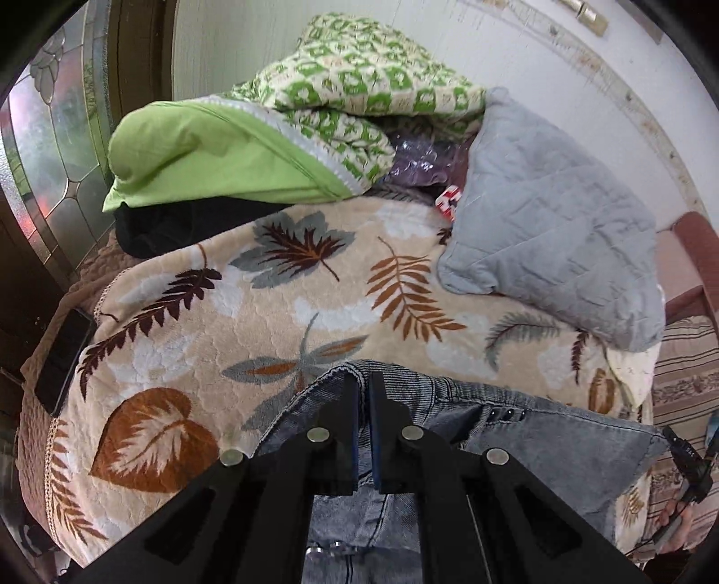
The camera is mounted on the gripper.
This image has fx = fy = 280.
In this photo, of the surface at (491, 263) and the surface at (289, 168), the one closer to the camera is the surface at (289, 168).
In this photo, of the surface at (161, 132) and the surface at (216, 157), the one closer to the camera is the surface at (161, 132).
The camera sees the surface at (134, 236) at a depth of 267 mm.
As the crow flies, the surface at (134, 236) to the surface at (216, 157) is 153 mm.
The surface at (229, 210) is at a depth of 318 mm.
